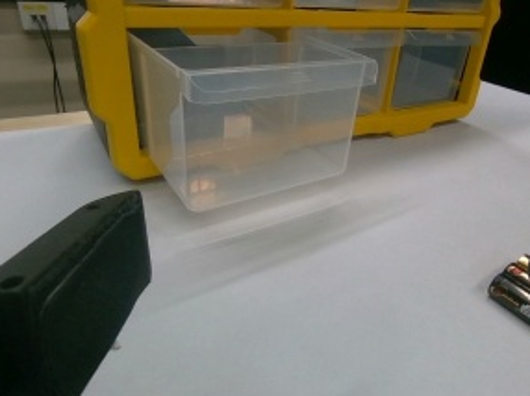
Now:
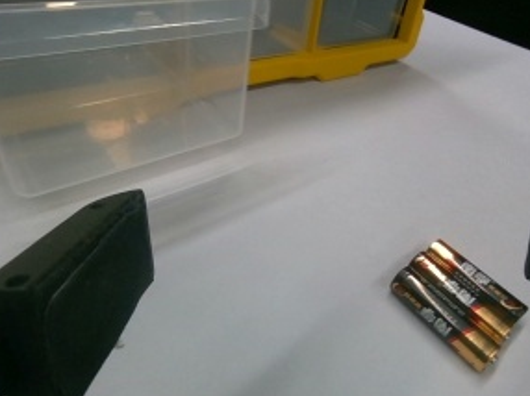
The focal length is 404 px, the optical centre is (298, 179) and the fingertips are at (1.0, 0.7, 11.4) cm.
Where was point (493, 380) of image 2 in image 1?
out of view
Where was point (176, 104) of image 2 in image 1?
[282, 152]
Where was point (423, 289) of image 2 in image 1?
[519, 289]
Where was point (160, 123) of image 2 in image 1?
[269, 166]
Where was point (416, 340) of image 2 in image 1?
[516, 334]
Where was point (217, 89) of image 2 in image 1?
[323, 137]
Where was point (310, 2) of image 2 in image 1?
[385, 72]
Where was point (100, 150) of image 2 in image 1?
[227, 185]
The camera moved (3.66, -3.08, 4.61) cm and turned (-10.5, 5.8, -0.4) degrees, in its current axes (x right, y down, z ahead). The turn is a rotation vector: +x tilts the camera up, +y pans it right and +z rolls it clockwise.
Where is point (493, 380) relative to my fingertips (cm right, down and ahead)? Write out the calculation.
In image 1: out of view, so can't triangulate
Estimated depth ≈ 16.3 cm
Right of the camera ≈ 8.0 cm
Down from the camera ≈ 8.2 cm
From the fingertips = (right, down, depth) - fingertips = (8.0, 8.2, 16.3) - (1.0, 0.7, 11.4) = (7.0, 7.5, 4.9) cm
Would closing now pinch that exact spot? no
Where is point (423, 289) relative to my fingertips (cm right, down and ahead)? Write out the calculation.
In image 1: (519, 289)
Lens distortion: small
Without the rotation = (519, 289) rotated by (10.5, -5.8, 0.4) degrees = (462, 210)
Parallax in y = 210 - 289 = -79 px
Pixels from centre = 210 - 179 = 31 px
Depth = (focal length × move down - pixels from centre × move ahead) / parallax = (404 × (-3.08) - 31 × 4.61) / (-79) = (-1244.32 - 142.91) / (-79) = -1387.23 / (-79) = 17.6 cm
Right of the camera = (x - centre x) × depth / focal length = (423 - 298) × 17.6 / 404 = 5.4 cm
Down from the camera = (y - centre y) × depth / focal length = (289 - 179) × 17.6 / 404 = 4.8 cm
From the fingertips = (right, down, depth) - fingertips = (5.4, 4.8, 17.6) - (1.0, 0.7, 11.4) = (4.4, 4.1, 6.2) cm
Would closing now pinch that exact spot? no
